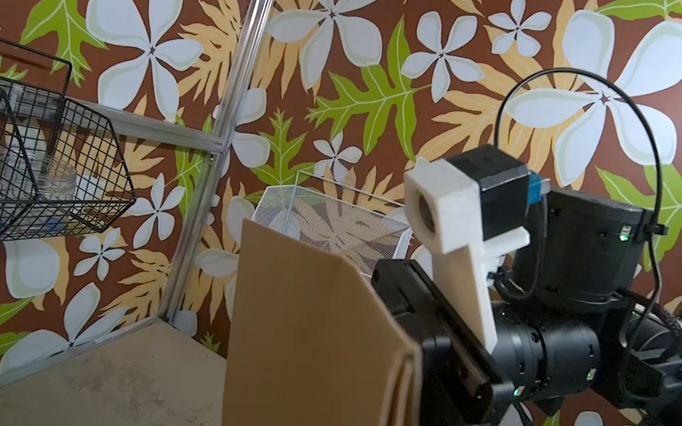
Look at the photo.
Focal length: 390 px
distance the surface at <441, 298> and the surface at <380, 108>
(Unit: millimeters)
558 mm
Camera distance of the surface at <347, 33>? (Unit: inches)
29.2 in
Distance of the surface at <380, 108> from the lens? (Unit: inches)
28.5 in
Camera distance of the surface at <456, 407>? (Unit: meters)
0.178 m
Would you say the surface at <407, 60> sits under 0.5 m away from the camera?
No
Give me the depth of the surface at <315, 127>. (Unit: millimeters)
770 mm
